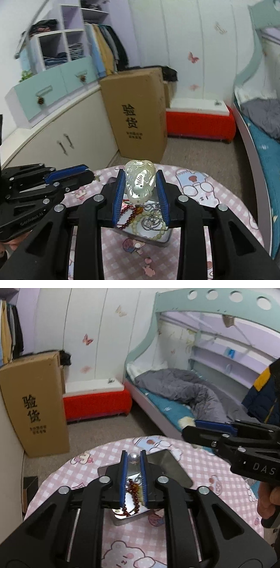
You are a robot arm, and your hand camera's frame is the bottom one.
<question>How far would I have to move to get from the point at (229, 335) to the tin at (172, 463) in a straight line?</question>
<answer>204.9 cm</answer>
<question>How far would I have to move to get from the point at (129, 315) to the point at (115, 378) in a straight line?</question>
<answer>83.8 cm</answer>
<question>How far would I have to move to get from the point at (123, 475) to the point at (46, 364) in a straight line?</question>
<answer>83.3 cm</answer>
